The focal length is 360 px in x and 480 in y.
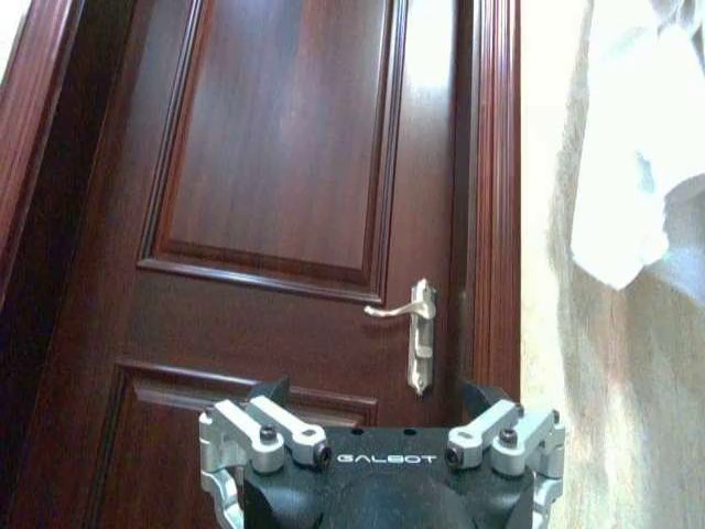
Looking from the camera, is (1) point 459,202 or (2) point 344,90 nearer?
(1) point 459,202

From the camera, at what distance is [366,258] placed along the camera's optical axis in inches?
25.60

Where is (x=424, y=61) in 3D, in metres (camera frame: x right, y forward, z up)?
(0.139, 0.734, 0.320)

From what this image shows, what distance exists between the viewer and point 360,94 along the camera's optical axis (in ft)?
2.354

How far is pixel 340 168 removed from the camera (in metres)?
0.686

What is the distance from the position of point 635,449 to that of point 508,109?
0.424 m

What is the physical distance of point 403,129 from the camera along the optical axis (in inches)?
27.69

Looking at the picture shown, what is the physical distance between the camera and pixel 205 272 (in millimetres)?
640

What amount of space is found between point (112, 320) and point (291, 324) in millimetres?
311

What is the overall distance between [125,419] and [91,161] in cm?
36.3

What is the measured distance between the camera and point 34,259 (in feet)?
1.849

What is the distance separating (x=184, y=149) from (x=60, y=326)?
0.315 m

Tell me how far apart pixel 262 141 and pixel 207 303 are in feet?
0.830

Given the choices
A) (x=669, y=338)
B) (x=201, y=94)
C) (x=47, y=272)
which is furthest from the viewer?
(x=201, y=94)

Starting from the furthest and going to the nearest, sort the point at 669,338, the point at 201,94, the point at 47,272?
the point at 201,94
the point at 47,272
the point at 669,338

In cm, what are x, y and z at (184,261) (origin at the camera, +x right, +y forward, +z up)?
(-31.1, 64.2, 0.9)

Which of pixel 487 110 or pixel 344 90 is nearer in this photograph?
pixel 487 110

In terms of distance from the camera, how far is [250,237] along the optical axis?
655 millimetres

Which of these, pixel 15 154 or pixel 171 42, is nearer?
pixel 15 154

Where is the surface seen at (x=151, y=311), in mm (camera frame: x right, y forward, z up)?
(-361, 623, -57)

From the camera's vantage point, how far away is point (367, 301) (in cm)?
63.5

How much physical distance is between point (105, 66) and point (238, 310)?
0.443m

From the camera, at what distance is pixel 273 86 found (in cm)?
71.8
